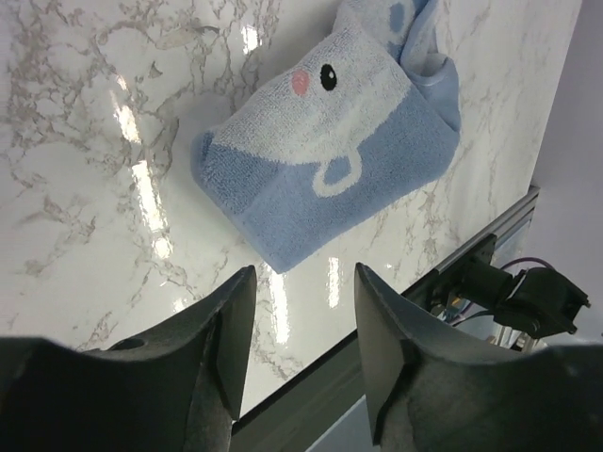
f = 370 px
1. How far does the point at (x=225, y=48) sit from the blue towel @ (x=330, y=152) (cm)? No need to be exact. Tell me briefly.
Estimated: 8 centimetres.
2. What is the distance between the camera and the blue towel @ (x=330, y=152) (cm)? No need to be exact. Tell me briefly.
Looks like 22 centimetres.
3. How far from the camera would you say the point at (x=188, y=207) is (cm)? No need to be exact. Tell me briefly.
22 centimetres.
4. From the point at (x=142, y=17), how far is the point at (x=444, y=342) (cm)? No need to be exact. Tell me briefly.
approx 18 centimetres
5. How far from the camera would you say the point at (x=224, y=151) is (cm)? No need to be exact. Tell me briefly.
About 18 centimetres.
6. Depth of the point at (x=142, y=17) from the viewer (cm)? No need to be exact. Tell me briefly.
Close to 16 centimetres.
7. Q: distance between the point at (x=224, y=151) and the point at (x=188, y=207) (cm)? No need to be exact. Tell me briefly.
Roughly 5 centimetres.
